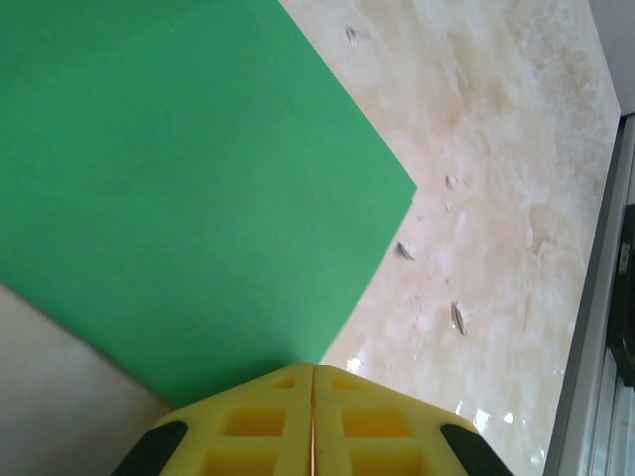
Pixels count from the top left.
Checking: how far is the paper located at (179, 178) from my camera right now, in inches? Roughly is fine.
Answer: That's 3 in.
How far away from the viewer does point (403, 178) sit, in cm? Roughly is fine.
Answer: Roughly 14 cm.
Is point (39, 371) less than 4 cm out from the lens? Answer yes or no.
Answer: no
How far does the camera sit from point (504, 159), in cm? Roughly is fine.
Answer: I'd say 21 cm.
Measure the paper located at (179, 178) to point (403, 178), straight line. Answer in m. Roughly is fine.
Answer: Best guess: 0.09 m.
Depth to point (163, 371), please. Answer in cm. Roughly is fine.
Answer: Point (163, 371) sits about 8 cm away.
